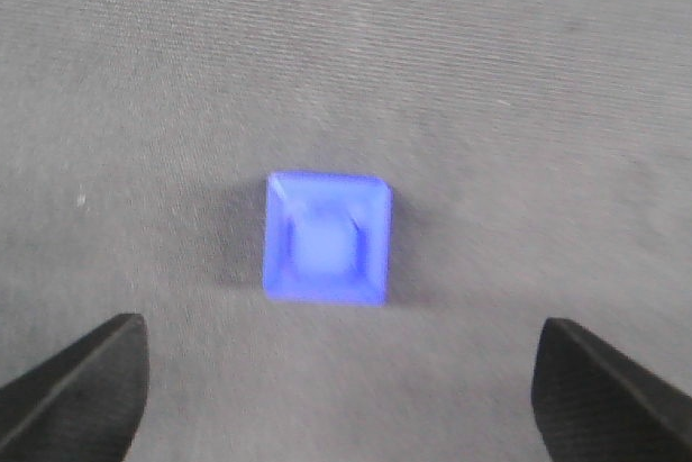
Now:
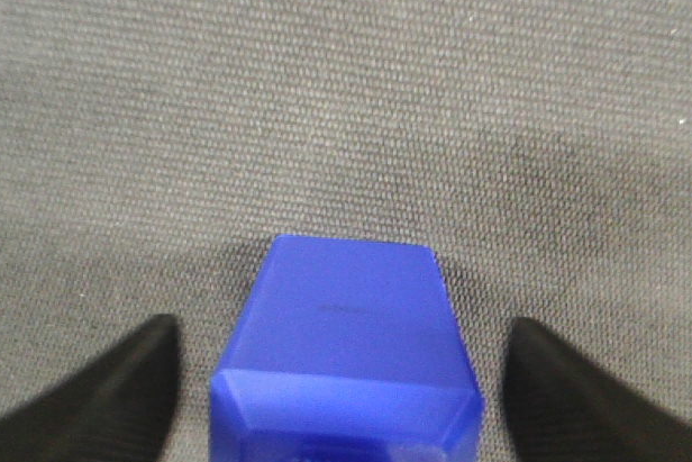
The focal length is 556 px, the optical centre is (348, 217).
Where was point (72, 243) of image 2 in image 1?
[167, 188]
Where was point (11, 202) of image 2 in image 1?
[133, 163]
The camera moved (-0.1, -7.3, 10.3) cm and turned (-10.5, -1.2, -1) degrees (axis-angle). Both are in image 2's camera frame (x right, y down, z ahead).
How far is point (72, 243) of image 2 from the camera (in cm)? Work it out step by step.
Match in image 1: (167, 188)
Lens distortion: small
With the camera's turn undone = (167, 188) rotated by (10.5, 1.2, 1) degrees = (177, 81)
Shift in y = 81 - 243 = -162 px
Pixels from centre = 81 - 217 = -136 px
Depth = (focal length · move down - pixels from centre · move ahead) / shift = (556 · (-7.3) - (-136) · 10.3) / (-162) = (-4058.8 - (-1400.8)) / (-162) = -2658 / (-162) = 16.4 cm
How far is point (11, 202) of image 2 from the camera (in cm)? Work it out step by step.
Match in image 1: (133, 163)
Lens distortion: small
With the camera's turn undone = (133, 163) rotated by (10.5, 1.2, 1) degrees = (141, 54)
Shift in y = 54 - 202 = -148 px
Pixels from centre = 54 - 217 = -163 px
Depth = (focal length · move down - pixels from centre · move ahead) / shift = (556 · (-7.3) - (-163) · 10.3) / (-148) = (-4058.8 - (-1678.9)) / (-148) = -2379.9 / (-148) = 16.1 cm
